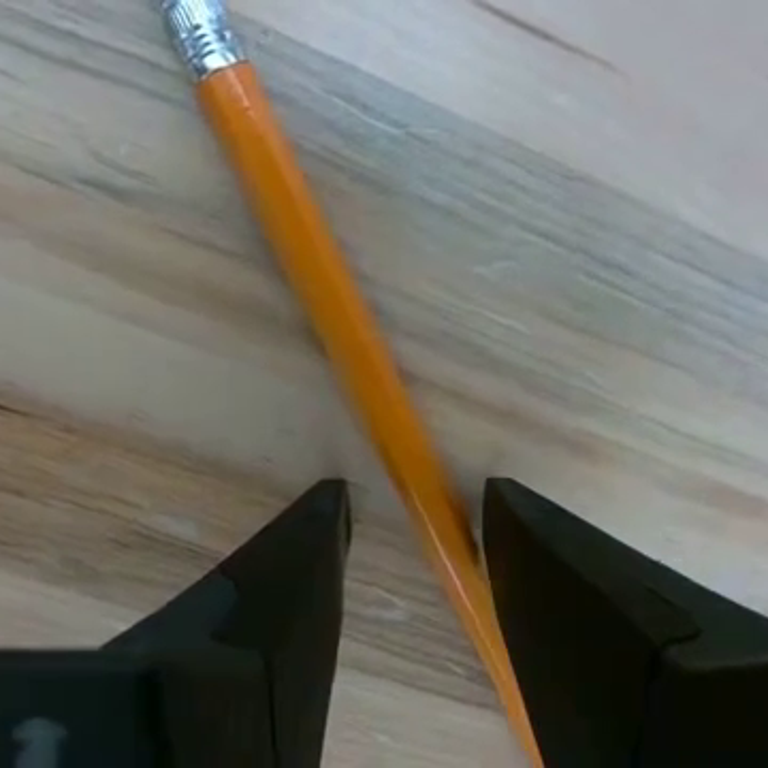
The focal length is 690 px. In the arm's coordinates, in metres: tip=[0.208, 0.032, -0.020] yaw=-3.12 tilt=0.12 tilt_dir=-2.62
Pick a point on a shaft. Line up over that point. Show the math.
Shaft: pixel (444, 532)
Spot straight below the gripper: (407, 513)
Gap right in the picture ≈ 0.004 m
Gap up in the picture ≈ 0.000 m
Picture right, in the arm's axes = (cos(yaw), sin(yaw)) = (cos(-3.12), sin(-3.12)) = (-1.000, -0.022)
Picture up, in the arm's axes = (-sin(yaw), cos(yaw)) = (0.022, -1.000)
Move = gap right × picture right + gap up × picture up = 0.004 × (-1.000, -0.022) + 0.000 × (0.022, -1.000) = (-0.004, 0.000) m
New position = tip + move = (0.208, 0.032) + (-0.004, 0.000) = (0.204, 0.032) m
Distance to move = √((-0.004)² + 0.000²) = 0.004 m
Lined up before moving (within 0.02 m)? 0.004 < 0.02, so yes
